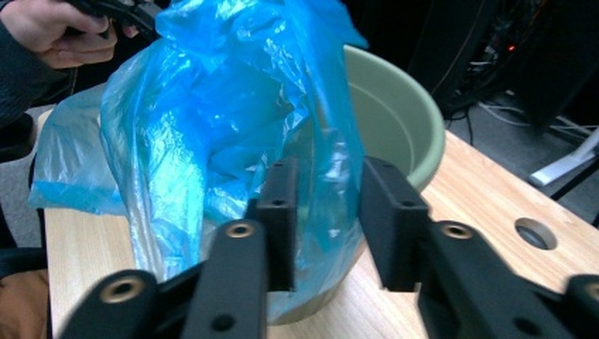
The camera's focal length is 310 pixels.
the spot at (551,153) depth estimate: 1578 mm
farther-by the spot at (534,68) vs the spot at (550,223): 1192 mm
the spot at (568,117) camera distance: 1768 mm
the spot at (324,181) observed depth: 107 mm
